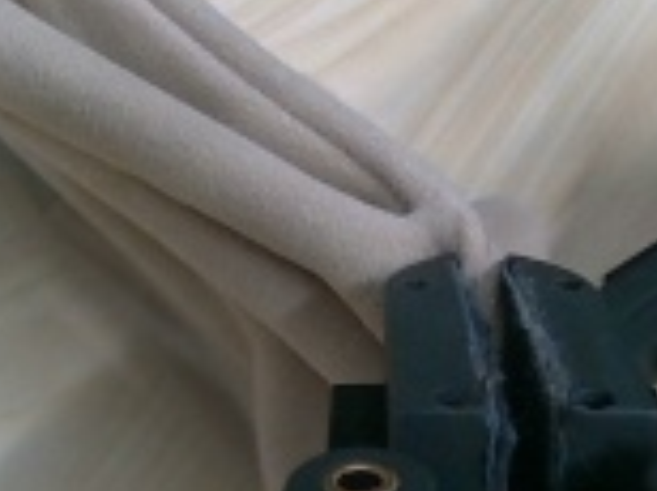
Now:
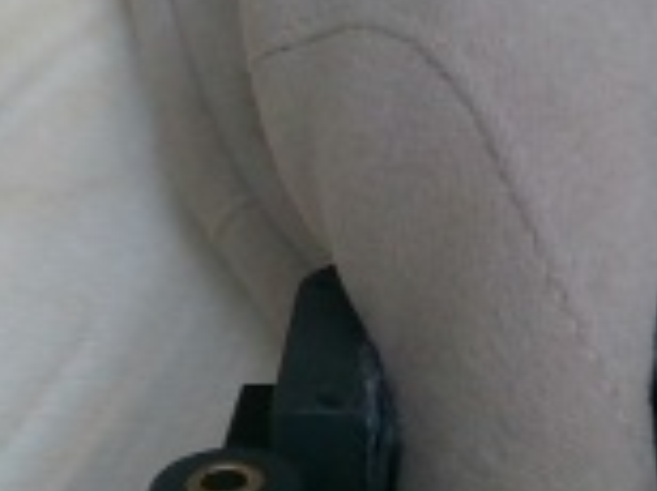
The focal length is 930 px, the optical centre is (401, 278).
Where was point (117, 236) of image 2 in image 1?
[25, 459]
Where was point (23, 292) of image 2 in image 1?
out of view
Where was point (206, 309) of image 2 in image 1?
out of view
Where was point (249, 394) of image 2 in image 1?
on the gripper
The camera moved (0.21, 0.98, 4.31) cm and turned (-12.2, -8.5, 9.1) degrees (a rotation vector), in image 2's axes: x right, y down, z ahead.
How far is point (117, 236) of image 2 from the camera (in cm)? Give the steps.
Same point in image 1: (25, 459)
Lens distortion: small
With the camera's turn undone = (25, 459) rotated by (12.2, 8.5, -9.1) degrees = (199, 298)
Parallax in x = 199 - 117 = 82 px
Pixels from centre = 199 - 401 = -202 px
Depth = (focal length · move right - pixels from centre · move ahead) / parallax = (930 · 0.21 - (-202) · 4.31) / 82 = (195.3 - (-870.62)) / 82 = 1065.92 / 82 = 13.0 cm
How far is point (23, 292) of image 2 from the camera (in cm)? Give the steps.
Same point in image 1: out of view, so can't triangulate
Estimated depth ≈ 12.4 cm
